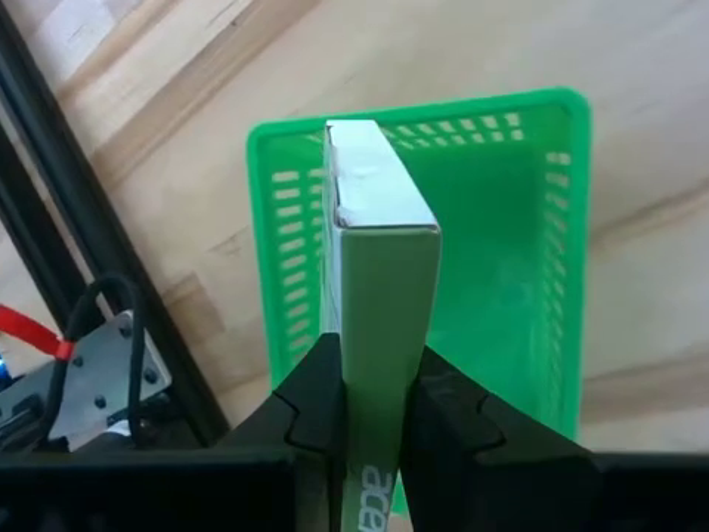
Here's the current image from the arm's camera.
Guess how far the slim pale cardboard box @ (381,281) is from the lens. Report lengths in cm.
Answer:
Close to 7.1 cm.
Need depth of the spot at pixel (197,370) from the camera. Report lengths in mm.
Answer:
That's 284 mm.
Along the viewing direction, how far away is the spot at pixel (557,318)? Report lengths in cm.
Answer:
18.4 cm from the camera.
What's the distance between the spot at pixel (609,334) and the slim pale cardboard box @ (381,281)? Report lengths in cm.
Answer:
They're about 16.8 cm apart.
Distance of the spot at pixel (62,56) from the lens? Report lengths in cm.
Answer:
26.7 cm, roughly.
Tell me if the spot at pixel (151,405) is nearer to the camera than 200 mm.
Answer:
No
